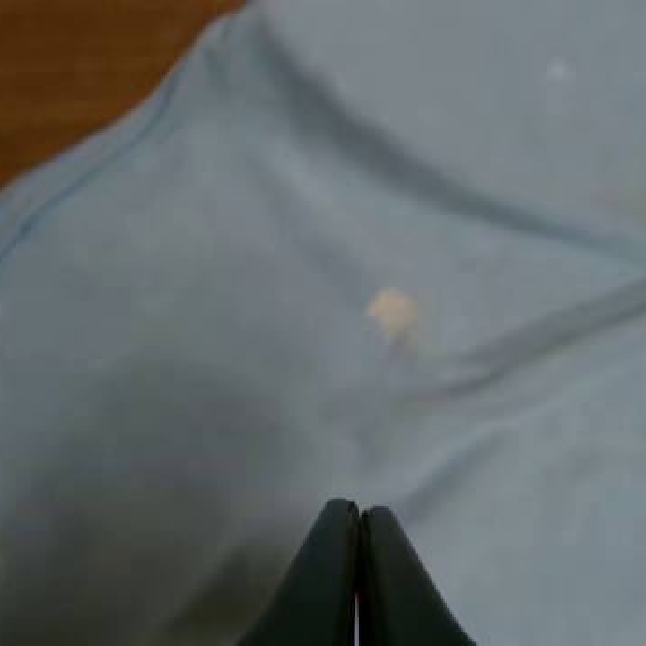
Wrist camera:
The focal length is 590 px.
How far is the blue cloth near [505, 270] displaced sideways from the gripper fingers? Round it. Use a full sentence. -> Lining my fingers up with the blue cloth near [505, 270] takes a sideways move of 0.05 m right.
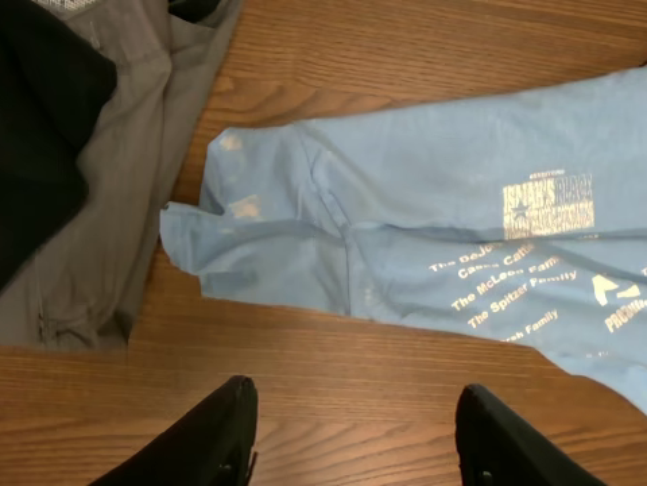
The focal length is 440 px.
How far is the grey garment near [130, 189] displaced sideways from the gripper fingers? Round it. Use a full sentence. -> Lining my fingers up with the grey garment near [130, 189] takes a sideways move of 0.14 m left.
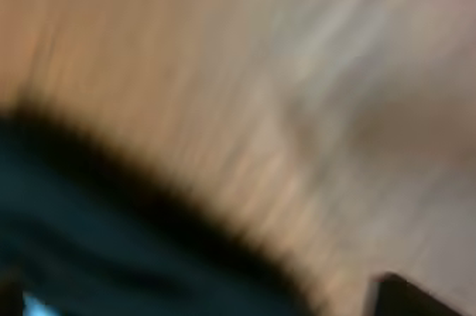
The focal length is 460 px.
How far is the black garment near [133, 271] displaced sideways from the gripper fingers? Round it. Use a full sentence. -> Lining my fingers up with the black garment near [133, 271] takes a sideways move of 0.03 m left.
